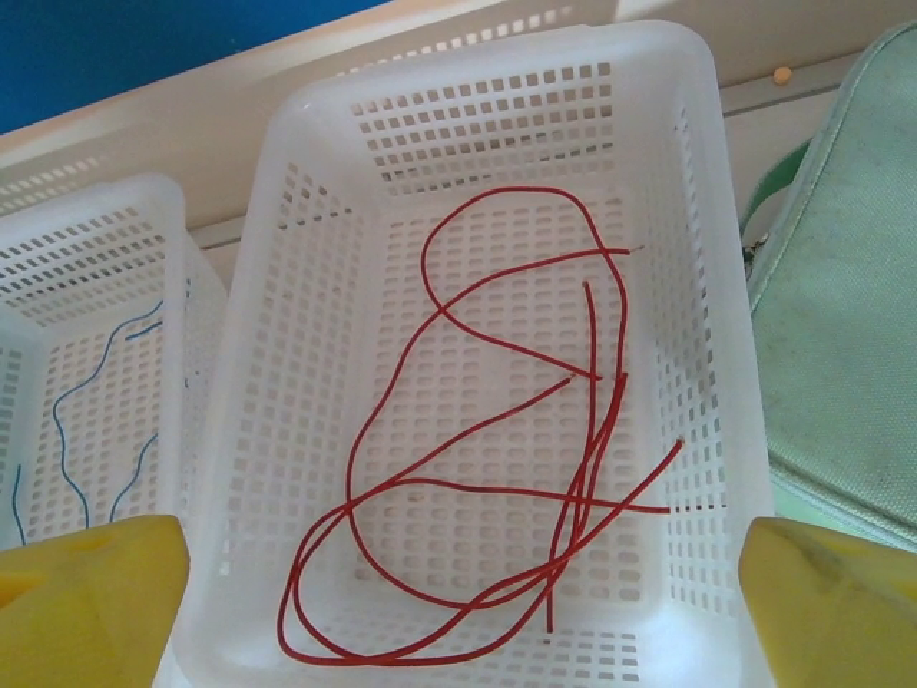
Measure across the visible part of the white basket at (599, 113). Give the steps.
Physical span ≈ 26.2 cm
Opposite edges: (221, 353), (752, 356)
Span in the image = √((752 - 221)² + (356 - 353)²) = 531 px
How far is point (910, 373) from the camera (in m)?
0.232
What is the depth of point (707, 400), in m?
0.254
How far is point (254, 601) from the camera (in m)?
0.292
